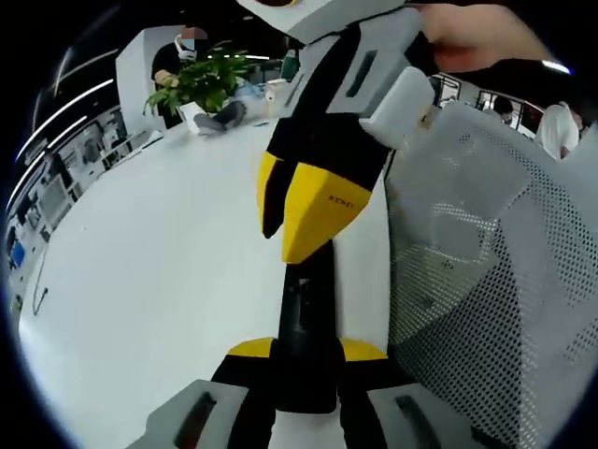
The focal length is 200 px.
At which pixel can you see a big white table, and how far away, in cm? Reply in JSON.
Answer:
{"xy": [167, 262], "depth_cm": 17.5}

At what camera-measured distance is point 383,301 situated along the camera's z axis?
14.6cm

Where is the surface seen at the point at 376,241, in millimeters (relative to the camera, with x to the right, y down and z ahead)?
(66, -1, 189)

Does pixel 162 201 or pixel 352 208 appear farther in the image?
pixel 162 201

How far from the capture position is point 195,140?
0.479 metres

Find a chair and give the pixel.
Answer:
(485, 262)

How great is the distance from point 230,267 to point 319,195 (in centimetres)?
13.0

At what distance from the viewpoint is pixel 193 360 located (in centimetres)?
11.3

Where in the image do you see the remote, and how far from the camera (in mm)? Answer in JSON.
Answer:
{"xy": [304, 300], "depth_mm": 128}

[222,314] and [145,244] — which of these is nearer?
[222,314]

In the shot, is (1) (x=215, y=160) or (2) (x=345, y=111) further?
(1) (x=215, y=160)

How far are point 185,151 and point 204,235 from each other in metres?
0.395

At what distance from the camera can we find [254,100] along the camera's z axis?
0.532m

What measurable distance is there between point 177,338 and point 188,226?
14.0cm

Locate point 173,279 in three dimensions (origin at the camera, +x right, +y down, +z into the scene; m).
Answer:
(-0.137, 0.036, 0.162)

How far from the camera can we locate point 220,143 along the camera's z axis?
42.1cm

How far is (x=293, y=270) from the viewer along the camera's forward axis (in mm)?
147

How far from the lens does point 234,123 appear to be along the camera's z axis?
1.662 feet

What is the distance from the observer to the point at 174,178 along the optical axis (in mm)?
311

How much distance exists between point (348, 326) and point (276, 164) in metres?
0.119

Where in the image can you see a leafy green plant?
(202, 84)
